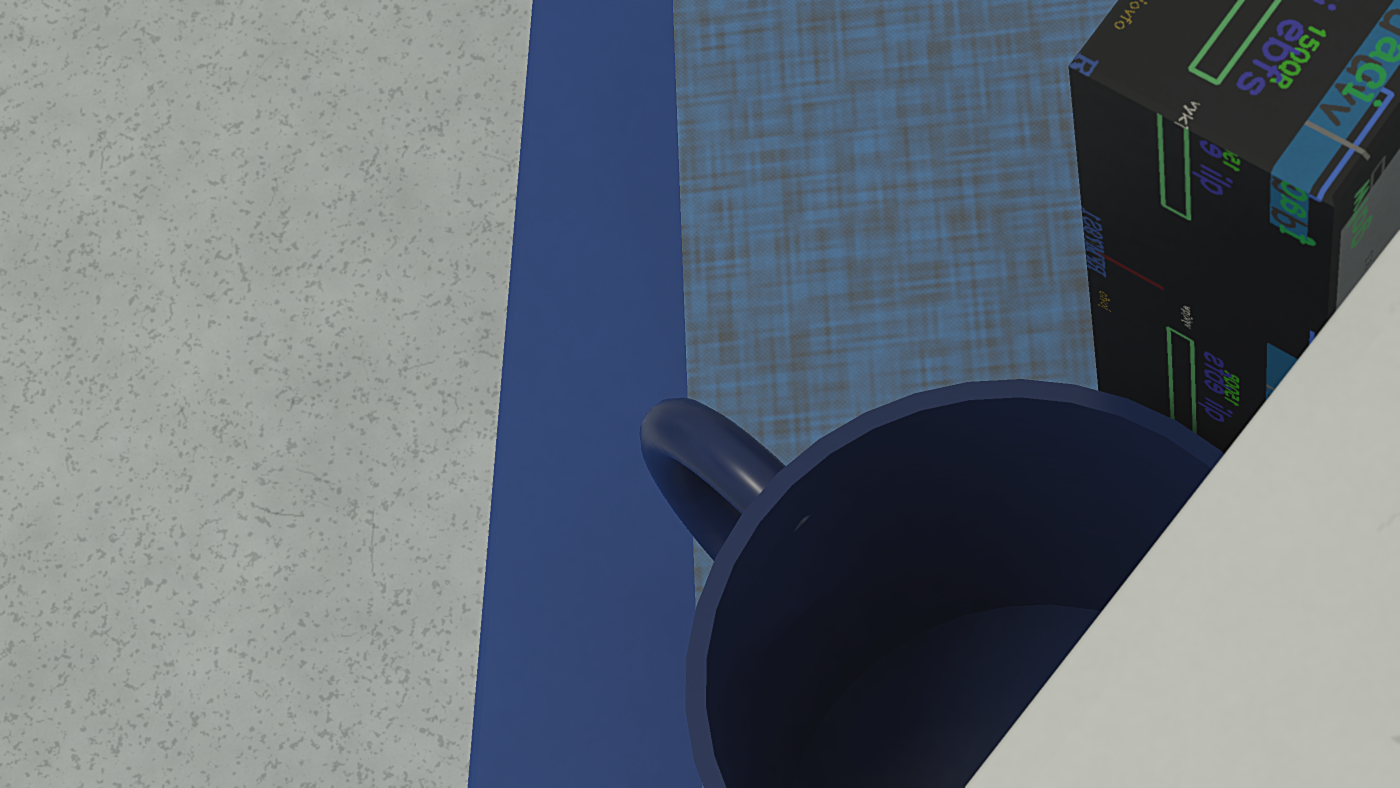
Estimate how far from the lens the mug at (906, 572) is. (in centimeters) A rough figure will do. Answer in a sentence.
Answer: The depth is 51 cm.
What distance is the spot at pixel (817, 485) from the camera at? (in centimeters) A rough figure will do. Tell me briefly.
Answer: 46 cm.
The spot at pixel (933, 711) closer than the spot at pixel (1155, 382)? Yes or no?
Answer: No
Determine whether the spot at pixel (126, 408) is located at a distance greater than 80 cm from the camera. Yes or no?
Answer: Yes
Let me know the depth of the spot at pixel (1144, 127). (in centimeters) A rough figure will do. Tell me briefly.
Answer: 39 cm from the camera.
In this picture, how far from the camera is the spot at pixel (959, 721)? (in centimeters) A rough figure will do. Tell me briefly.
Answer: 52 cm, roughly.
